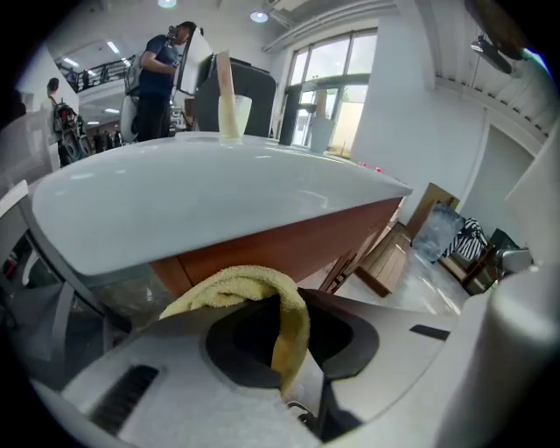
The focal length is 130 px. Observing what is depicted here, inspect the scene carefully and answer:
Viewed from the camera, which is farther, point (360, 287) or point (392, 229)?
point (392, 229)

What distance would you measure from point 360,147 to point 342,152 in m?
0.414

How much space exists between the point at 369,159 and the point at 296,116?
280.4cm

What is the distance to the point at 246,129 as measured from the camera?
0.602 m

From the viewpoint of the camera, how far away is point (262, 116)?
591 millimetres

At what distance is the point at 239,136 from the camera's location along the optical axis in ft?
0.924

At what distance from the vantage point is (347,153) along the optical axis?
268.9cm

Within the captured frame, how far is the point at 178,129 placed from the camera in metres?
2.241

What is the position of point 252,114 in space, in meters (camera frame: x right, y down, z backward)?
(-0.162, -0.562, -0.551)

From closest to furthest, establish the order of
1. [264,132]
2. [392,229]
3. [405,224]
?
1. [264,132]
2. [392,229]
3. [405,224]

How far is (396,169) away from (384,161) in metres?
0.285

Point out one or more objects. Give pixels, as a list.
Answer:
- cloth [228, 284]
- sink cabinet [289, 241]

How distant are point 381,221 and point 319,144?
0.327 metres

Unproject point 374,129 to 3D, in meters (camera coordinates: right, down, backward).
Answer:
(1.807, -1.909, -2.033)

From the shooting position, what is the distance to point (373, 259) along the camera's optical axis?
1.039 m

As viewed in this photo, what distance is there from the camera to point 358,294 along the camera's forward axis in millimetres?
840

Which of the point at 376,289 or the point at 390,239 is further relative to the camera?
the point at 390,239

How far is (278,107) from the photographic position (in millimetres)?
3976
